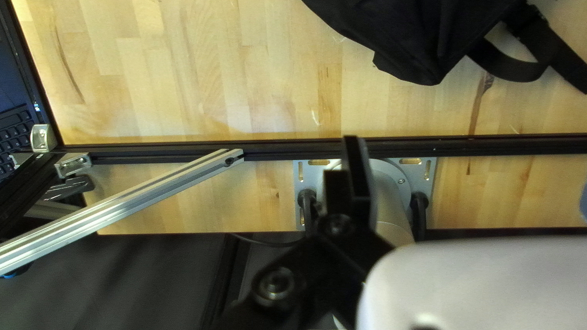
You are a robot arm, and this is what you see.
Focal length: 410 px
I'd like the distance from the camera to point (26, 193). Reply in plain English.
Answer:
46.5 cm, roughly.
Find which of point (100, 7) and point (378, 268) lies farther from the camera. Reply in plain English.
Answer:
Point (100, 7) is the more distant one.
Say the depth of point (351, 31). Reply in plain English.
Answer:
I'd say 39.7 cm.
distance from camera to point (154, 47)? Reply in plain English.
Answer:
Looks like 46.6 cm.
Find the depth of point (397, 300). Reply in plain English.
Answer:
The depth is 7.7 cm.
Tell me how far into the scene point (314, 250) sits, measured from the camera. Reply in plain English.
Answer:
It's about 11.3 cm away.
